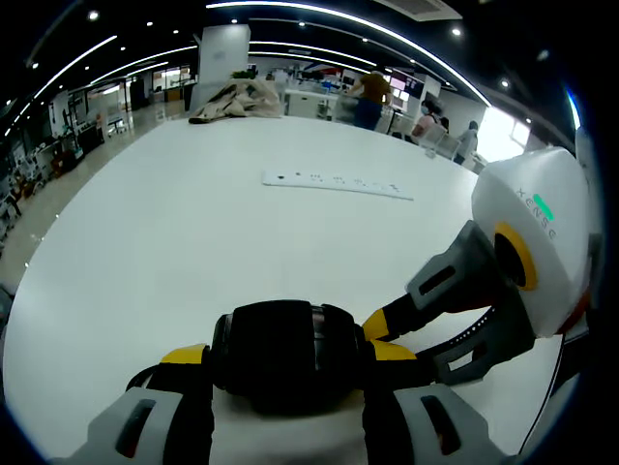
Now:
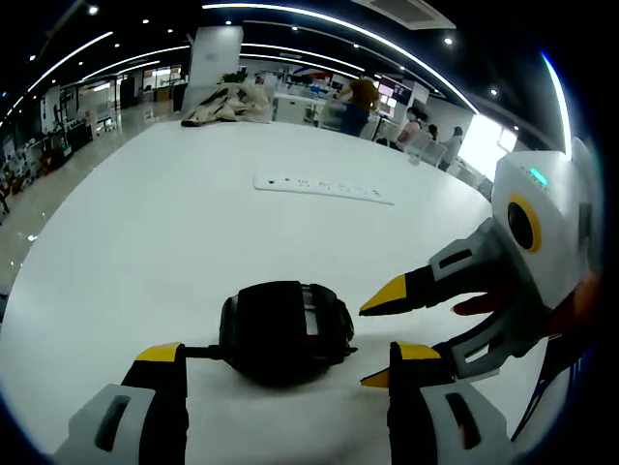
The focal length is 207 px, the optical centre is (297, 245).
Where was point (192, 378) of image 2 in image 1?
hidden
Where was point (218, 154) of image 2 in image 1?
[226, 150]
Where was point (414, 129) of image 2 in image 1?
[428, 123]
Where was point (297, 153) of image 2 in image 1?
[309, 147]
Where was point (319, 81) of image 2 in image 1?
[330, 77]
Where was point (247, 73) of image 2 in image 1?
[257, 70]
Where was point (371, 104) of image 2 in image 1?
[384, 97]
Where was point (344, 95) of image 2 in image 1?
[356, 90]
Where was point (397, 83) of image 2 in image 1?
[408, 77]
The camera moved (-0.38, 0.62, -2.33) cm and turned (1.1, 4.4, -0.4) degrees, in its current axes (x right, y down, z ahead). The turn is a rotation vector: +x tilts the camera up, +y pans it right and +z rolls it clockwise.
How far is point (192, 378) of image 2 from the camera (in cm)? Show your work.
Same point in image 1: hidden, so can't triangulate
Depth by eye ≈ 12.7 cm
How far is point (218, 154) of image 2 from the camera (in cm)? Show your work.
Same point in image 1: (226, 150)
Lens distortion: too large to triangulate
Depth by eye ≈ 41.9 cm
